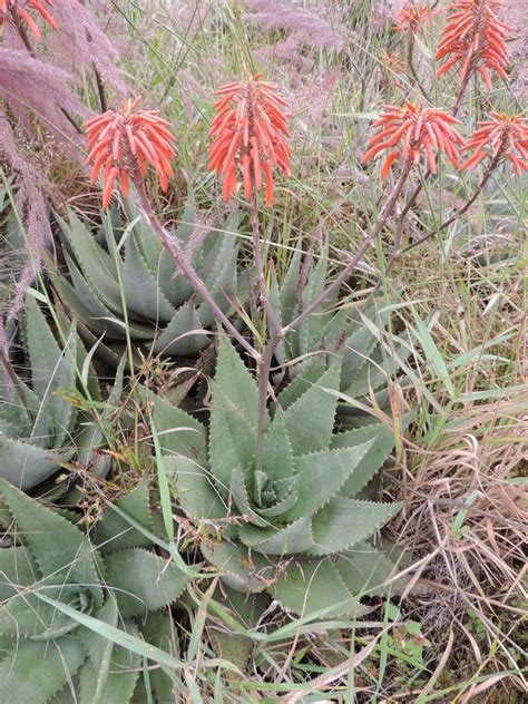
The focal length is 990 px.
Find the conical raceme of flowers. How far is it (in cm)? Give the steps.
Location: (250, 136)
Edge pixels: (248, 197), (253, 76)
Size in pixels = √((253 − 248)² + (197 − 76)²) = 121 px
Physical size ≈ 14.7 cm
Distance = focal length × physical size / size in pixels = 990 × 14.7 / 121 = 120.3 cm
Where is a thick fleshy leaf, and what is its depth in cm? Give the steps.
Location: (50, 373)
Edge pixels: (33, 299), (60, 446)
Size in pixels = √((60 − 33)² + (446 − 299)²) = 149 px
Physical size ≈ 25.1 cm
Distance = focal length × physical size / size in pixels = 990 × 25.1 / 149 = 166.8 cm
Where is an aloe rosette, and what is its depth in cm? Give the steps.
Location: (285, 496)
Edge pixels: (212, 382), (361, 609)
Size in pixels = √((361 − 212)² + (609 − 382)²) = 272 px
Physical size ≈ 43.3 cm
Distance = focal length × physical size / size in pixels = 990 × 43.3 / 272 = 157.6 cm
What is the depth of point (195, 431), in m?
1.645
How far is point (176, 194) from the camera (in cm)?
215.6
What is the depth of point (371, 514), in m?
1.533
